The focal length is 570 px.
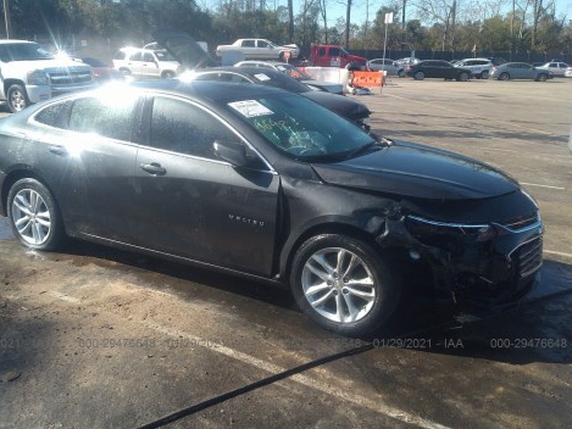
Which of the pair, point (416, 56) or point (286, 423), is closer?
point (286, 423)

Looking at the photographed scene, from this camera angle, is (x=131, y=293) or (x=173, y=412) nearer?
(x=173, y=412)

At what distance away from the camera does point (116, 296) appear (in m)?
4.36

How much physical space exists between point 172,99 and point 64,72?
36.9 feet

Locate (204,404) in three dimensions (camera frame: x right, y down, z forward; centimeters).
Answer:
(-44, 101, 310)

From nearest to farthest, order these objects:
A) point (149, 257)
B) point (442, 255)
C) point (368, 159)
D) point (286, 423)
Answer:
point (286, 423) < point (442, 255) < point (368, 159) < point (149, 257)

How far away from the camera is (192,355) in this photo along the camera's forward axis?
3.58 metres

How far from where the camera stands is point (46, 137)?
16.4 feet

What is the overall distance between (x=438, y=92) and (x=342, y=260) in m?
27.4

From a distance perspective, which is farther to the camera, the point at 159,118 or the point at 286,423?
the point at 159,118

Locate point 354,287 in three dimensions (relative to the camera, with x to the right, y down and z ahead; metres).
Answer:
(0.44, 0.47, 3.72)

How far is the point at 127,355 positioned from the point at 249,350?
75 centimetres

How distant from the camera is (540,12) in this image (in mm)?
71137

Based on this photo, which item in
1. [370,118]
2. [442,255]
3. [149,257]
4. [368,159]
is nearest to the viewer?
[442,255]

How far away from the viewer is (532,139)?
13.2 m

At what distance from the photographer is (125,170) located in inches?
178

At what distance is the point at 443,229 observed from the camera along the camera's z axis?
11.6 ft

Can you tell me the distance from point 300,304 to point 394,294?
68 cm

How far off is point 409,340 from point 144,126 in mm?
2575

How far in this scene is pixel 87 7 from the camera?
1692 inches

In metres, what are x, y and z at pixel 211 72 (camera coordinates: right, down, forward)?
(-1.72, -3.28, 13.14)

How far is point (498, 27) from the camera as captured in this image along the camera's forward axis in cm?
7049

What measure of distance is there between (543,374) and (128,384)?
2.44 meters
